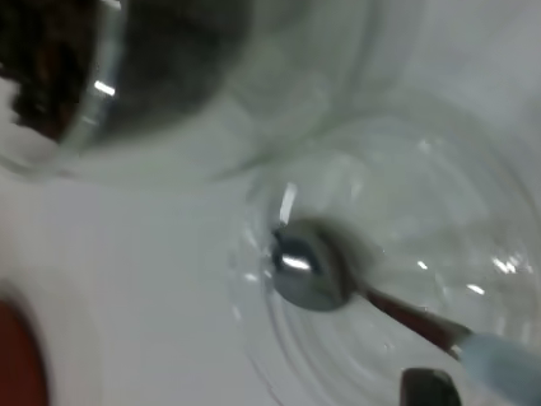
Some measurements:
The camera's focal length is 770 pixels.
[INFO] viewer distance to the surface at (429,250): 189 mm
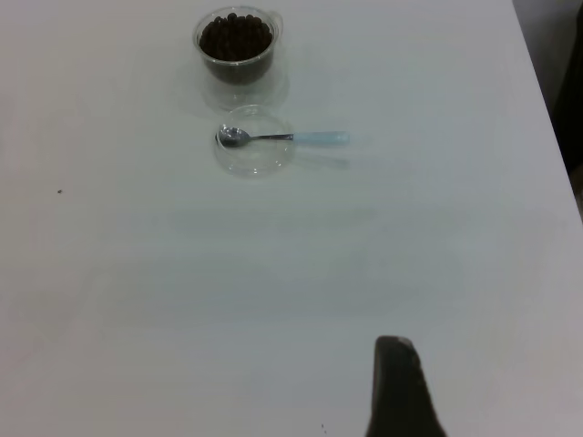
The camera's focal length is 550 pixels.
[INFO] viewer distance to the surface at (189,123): 609 mm
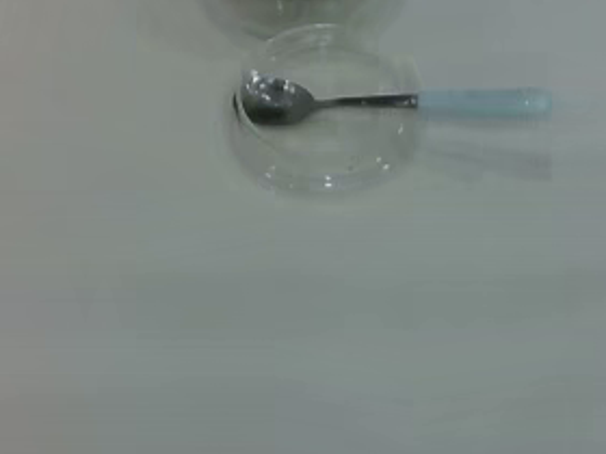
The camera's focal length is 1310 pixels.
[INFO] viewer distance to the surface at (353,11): 630 mm
